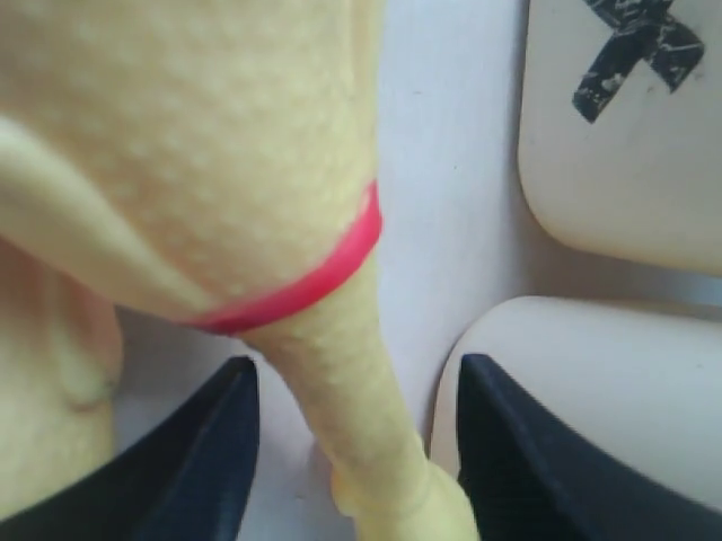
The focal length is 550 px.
Input: Distance of the spot at pixel (86, 213) from the lens in mm? Return JSON.
Output: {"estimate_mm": 72}
Input: Depth reading at the spot at pixel (85, 510) in mm? Return JSON.
Output: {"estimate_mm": 66}
Input: Say how far the spot at pixel (86, 213) is from the spot at pixel (283, 103). I need it in mm. Return JSON.
Output: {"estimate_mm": 29}
Input: what depth is the spot at pixel (89, 197) at
I need it in mm. Return JSON.
Output: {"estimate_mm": 70}
Input: depth check: the spot at pixel (254, 38) beyond the spot at pixel (394, 79)? Return JSON.
Output: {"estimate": false}
Input: In three-dimensional space, how far apart are the spot at pixel (394, 79) and the spot at pixel (85, 510) in mm? Return JSON.
Output: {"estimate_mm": 169}
